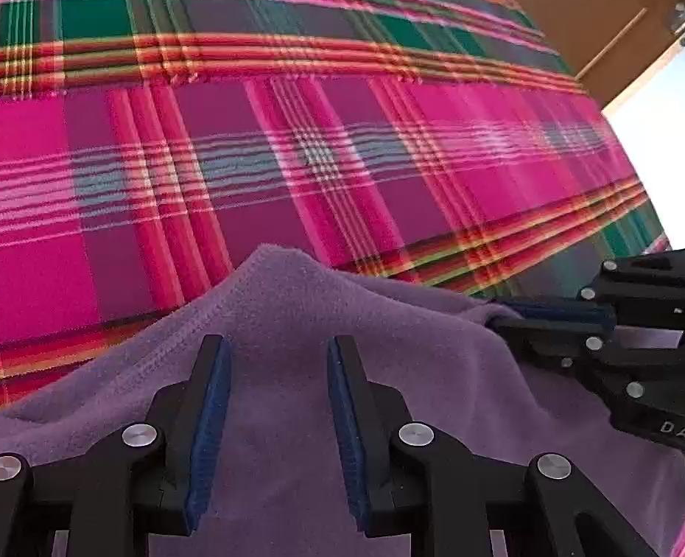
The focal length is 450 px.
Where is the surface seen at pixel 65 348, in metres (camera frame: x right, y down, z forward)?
(-0.080, 0.022, 0.115)

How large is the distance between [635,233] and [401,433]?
35.8cm

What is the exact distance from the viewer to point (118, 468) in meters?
0.068

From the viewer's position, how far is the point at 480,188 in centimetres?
23.9

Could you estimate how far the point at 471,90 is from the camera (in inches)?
11.22

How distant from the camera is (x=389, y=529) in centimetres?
7.1

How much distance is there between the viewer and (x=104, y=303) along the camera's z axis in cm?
12.6

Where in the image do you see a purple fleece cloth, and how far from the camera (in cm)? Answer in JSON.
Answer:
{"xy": [286, 535], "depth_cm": 11.4}

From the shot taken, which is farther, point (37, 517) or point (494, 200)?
point (494, 200)

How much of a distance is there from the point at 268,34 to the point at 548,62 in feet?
1.128

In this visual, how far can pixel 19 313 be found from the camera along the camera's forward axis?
11.0 cm

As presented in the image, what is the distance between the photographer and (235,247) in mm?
155

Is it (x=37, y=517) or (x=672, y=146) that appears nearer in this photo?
(x=37, y=517)

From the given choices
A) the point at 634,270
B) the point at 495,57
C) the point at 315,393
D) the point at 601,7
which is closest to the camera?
the point at 315,393

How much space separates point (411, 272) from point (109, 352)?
12.3 centimetres

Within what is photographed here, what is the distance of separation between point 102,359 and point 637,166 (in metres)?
1.490

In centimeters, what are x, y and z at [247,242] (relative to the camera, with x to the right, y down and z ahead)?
(-3.3, -1.3, 15.9)

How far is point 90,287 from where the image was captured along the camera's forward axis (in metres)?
0.125
